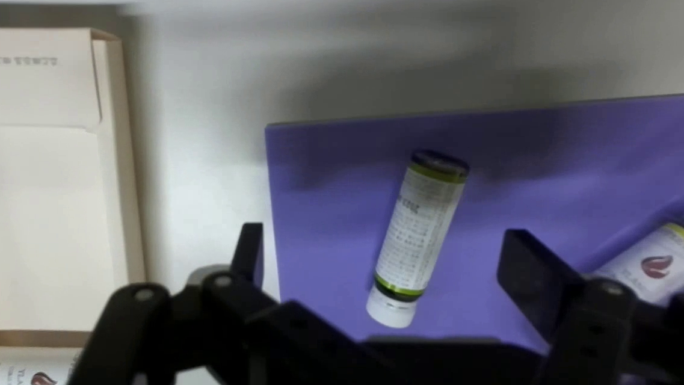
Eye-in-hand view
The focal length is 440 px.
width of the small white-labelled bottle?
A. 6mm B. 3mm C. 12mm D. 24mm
D
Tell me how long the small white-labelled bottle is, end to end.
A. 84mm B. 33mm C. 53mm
A
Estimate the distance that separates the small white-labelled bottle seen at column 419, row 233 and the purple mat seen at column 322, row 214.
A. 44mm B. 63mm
A
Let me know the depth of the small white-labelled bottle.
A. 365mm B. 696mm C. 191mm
C
